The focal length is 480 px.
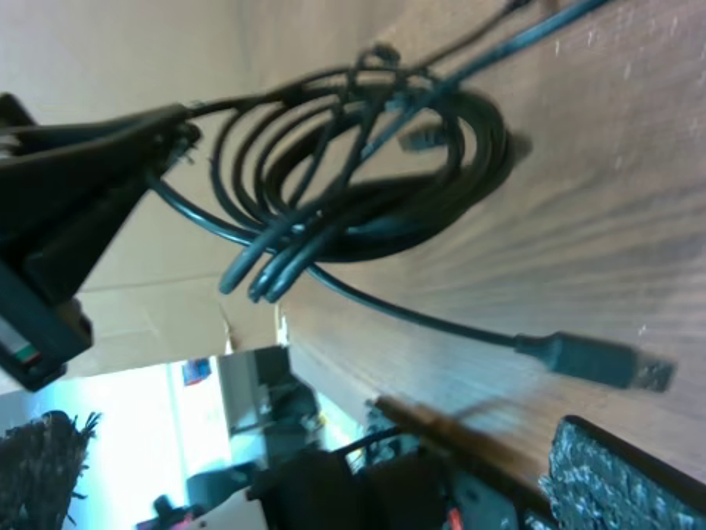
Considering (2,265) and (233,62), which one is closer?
(2,265)

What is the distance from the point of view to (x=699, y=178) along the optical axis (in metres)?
0.210

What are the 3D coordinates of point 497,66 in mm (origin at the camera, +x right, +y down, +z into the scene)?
(91, -125, 306)

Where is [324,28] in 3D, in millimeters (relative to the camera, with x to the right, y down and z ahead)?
(-33, -271, 544)

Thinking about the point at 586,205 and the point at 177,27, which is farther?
the point at 177,27

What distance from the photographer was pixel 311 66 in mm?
601

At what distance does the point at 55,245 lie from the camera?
0.484ft

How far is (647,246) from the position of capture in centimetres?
23.5

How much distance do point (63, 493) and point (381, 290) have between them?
0.432m

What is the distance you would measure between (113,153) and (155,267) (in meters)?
0.741

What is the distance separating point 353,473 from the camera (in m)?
0.371

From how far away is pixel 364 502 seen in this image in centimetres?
35.3

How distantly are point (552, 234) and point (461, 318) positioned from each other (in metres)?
0.117

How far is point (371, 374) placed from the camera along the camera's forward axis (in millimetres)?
565

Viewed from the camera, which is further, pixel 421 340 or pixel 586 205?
pixel 421 340

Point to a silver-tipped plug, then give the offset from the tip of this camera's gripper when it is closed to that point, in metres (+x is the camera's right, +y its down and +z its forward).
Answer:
(605, 361), offset (0.143, 0.018, 0.172)

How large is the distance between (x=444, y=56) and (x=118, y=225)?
10.73 inches

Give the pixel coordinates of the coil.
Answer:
(355, 162)

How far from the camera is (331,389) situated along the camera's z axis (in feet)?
2.334
